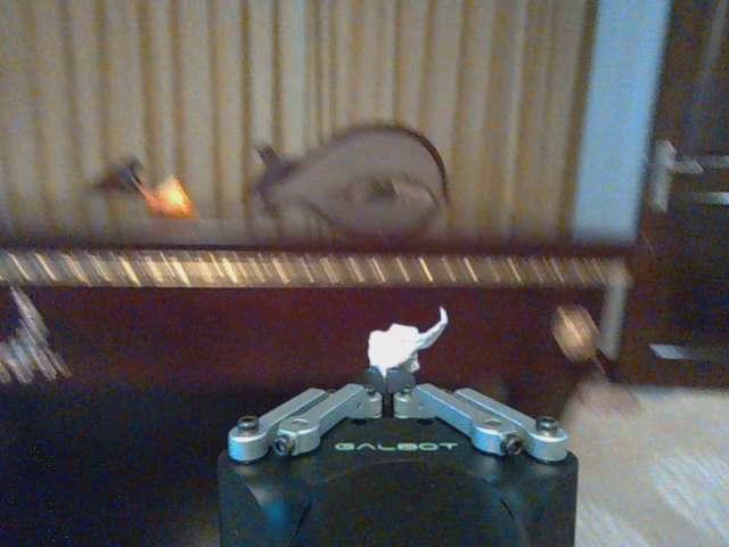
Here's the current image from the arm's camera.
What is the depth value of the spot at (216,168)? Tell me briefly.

Looking through the camera, the spot at (216,168) is about 2.22 metres away.

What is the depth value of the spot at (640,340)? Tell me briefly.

Looking through the camera, the spot at (640,340) is about 1.73 metres away.

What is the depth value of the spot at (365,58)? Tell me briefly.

Looking through the camera, the spot at (365,58) is about 2.17 metres away.

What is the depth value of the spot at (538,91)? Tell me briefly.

Looking through the camera, the spot at (538,91) is about 2.25 metres away.

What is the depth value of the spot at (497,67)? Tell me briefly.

Looking through the camera, the spot at (497,67) is about 2.22 metres away.

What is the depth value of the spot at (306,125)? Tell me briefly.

Looking through the camera, the spot at (306,125) is about 2.21 metres away.

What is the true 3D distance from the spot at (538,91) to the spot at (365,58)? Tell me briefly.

The real-world distance between the spot at (538,91) and the spot at (365,58) is approximately 0.89 metres.

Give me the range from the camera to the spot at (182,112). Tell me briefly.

In camera coordinates, the spot at (182,112) has a depth of 2.14 metres.

